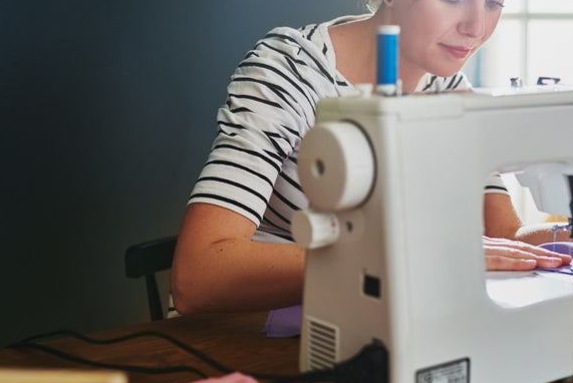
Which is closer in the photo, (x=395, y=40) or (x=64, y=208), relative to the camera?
(x=395, y=40)

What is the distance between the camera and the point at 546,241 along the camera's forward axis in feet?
4.94

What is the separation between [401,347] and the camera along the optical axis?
89 cm

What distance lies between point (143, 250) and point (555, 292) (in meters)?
0.80

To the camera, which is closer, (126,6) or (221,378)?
(221,378)

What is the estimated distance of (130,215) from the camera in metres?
2.37

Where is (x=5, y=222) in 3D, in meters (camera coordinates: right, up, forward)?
(-0.75, -0.08, 2.18)

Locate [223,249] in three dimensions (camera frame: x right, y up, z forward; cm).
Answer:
(-10, -9, 132)

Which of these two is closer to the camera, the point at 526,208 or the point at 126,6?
the point at 126,6

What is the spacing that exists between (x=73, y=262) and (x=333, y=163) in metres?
1.57

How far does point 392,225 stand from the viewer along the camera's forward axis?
889mm

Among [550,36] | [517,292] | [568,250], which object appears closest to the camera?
[517,292]

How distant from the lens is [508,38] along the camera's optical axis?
296cm

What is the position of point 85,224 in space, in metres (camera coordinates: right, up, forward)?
(-0.56, -0.09, 2.30)

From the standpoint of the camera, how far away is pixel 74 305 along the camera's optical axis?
232 cm

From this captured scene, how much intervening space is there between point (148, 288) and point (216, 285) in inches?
14.9

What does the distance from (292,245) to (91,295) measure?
3.88ft

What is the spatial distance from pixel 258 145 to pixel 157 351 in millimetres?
425

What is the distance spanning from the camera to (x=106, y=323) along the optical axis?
2.36 m

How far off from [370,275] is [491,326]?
0.17 metres

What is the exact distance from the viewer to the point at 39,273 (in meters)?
2.25

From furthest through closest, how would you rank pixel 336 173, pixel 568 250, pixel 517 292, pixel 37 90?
pixel 37 90, pixel 568 250, pixel 517 292, pixel 336 173

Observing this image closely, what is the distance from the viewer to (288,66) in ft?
5.08
